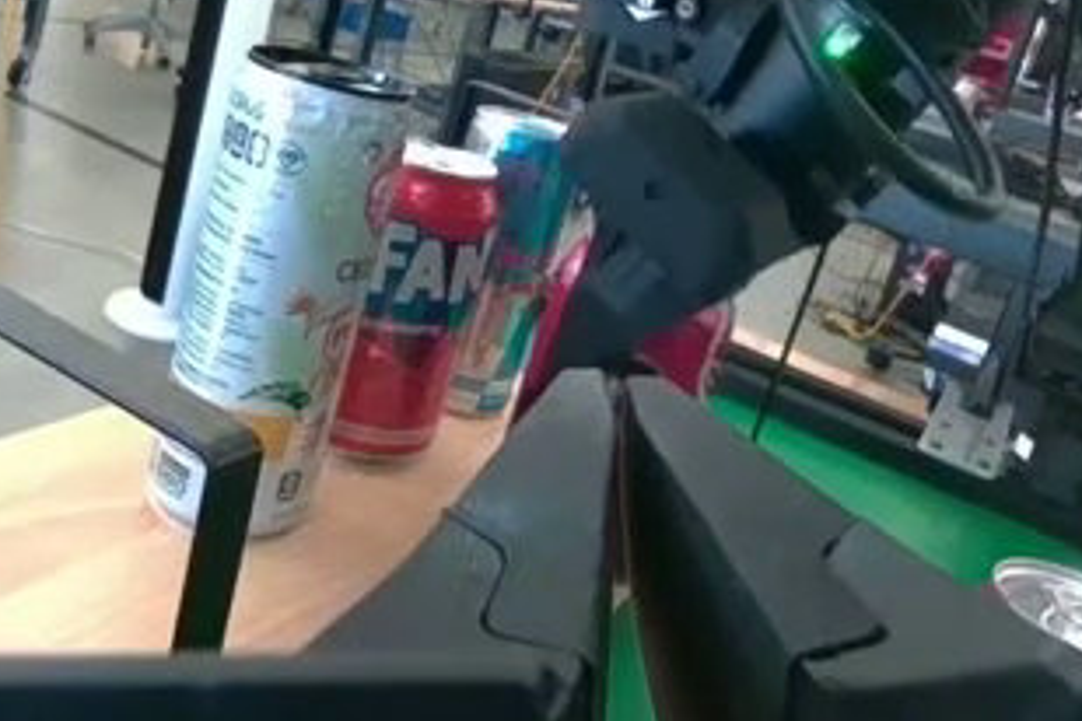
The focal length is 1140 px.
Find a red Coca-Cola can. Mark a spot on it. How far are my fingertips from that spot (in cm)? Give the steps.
Where the fingertips would meet: at (619, 423), depth ≈ 11.0 cm
Red Coca-Cola can: at (439, 236), depth ≈ 42.4 cm
Ahead = object depth - fingertip depth = 42.4 - 11.0 = 31.4 cm
Right of the fingertips ≈ -3.8 cm
Down from the fingertips ≈ -1.5 cm
Straight-line distance = sqrt(ahead^2 + right^2 + down^2) = sqrt(31.4^2 + (-3.8)^2 + (-1.5)^2) = 31.7 cm
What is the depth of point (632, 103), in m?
0.309
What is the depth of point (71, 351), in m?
0.169
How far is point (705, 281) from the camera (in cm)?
31.0
